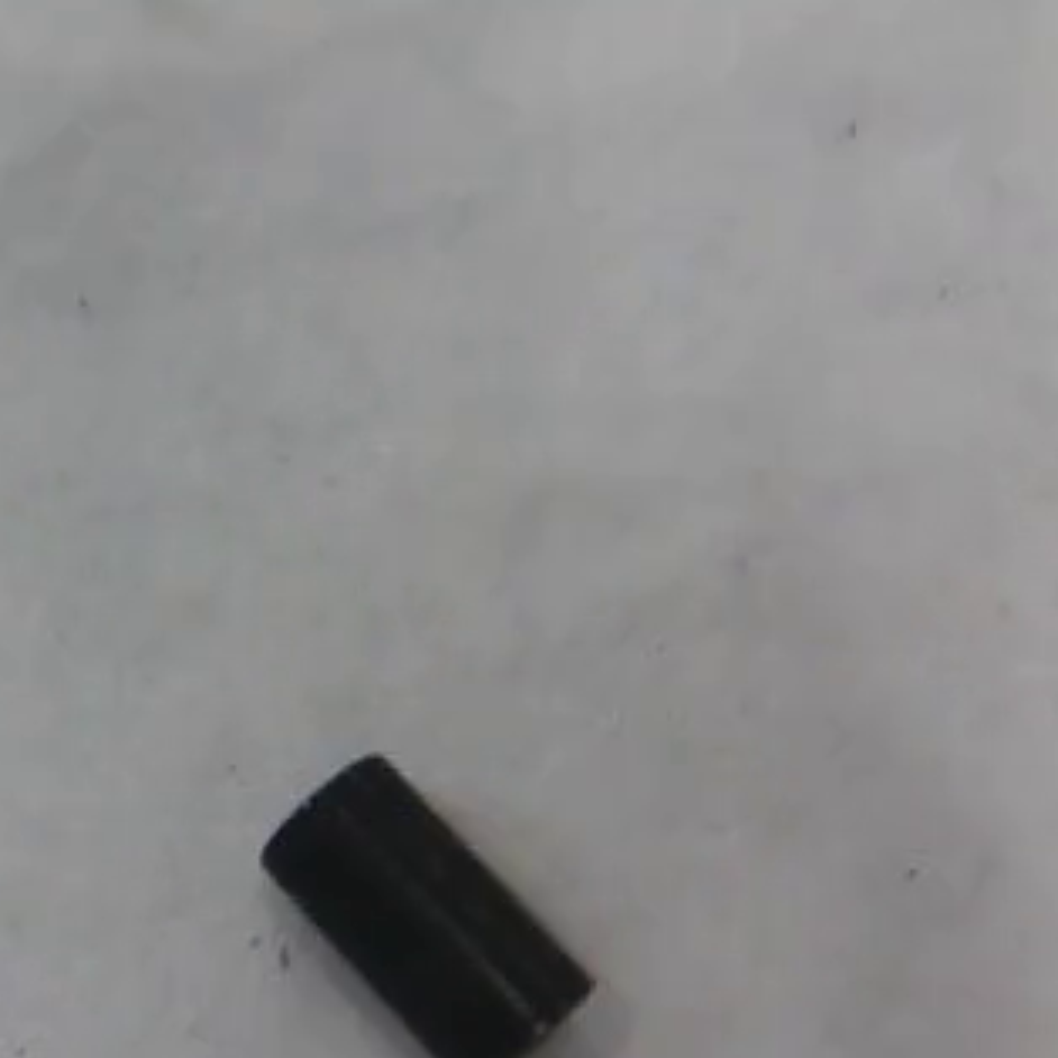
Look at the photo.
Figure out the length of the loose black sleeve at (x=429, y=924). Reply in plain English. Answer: Estimated 0.033 metres.
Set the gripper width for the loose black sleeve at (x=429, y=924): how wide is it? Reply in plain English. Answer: I'd say 0.018 metres.
